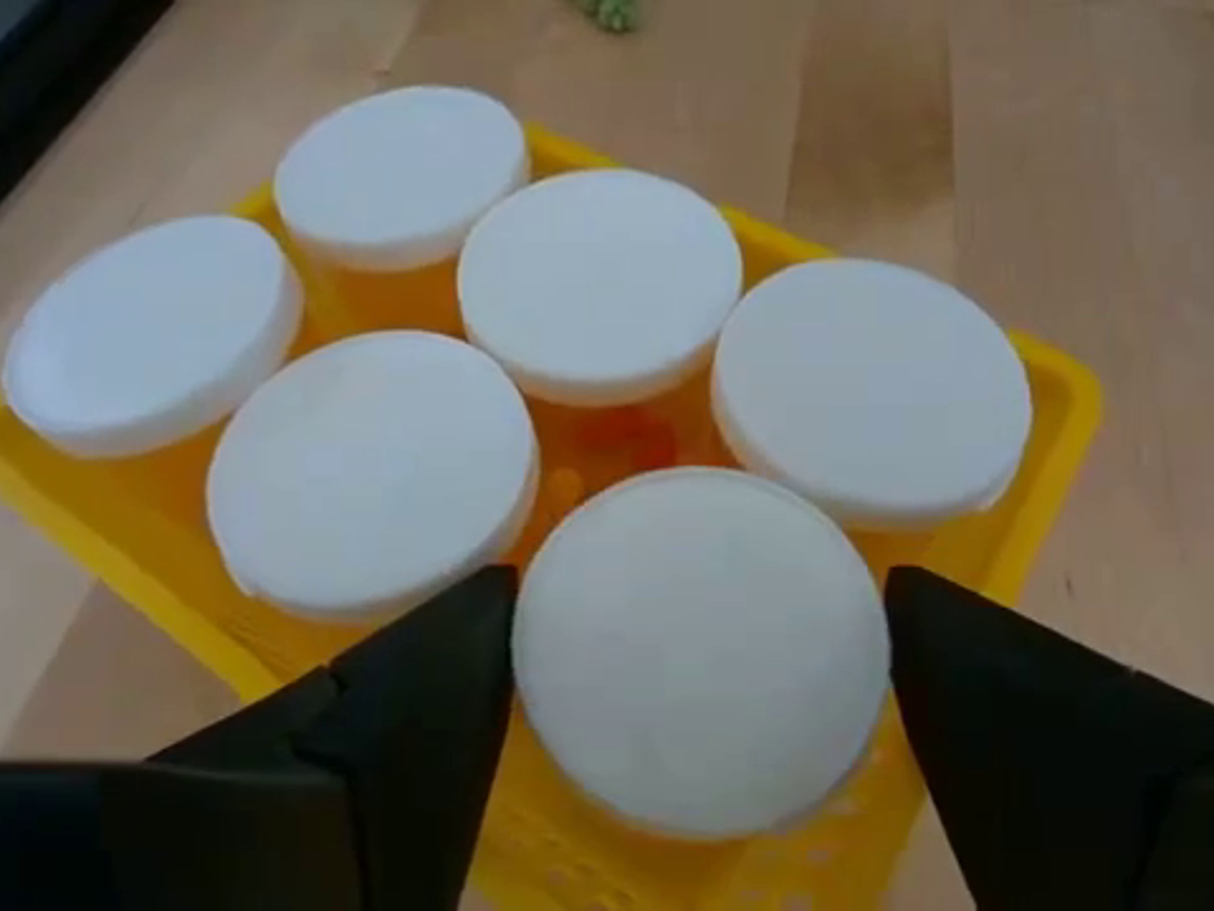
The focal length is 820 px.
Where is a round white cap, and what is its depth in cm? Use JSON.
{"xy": [155, 332], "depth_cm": 12.9}
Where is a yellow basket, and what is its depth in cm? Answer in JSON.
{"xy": [251, 636], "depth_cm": 11.4}
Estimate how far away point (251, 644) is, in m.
0.113
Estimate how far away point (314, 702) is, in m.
0.067
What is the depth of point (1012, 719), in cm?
7.6
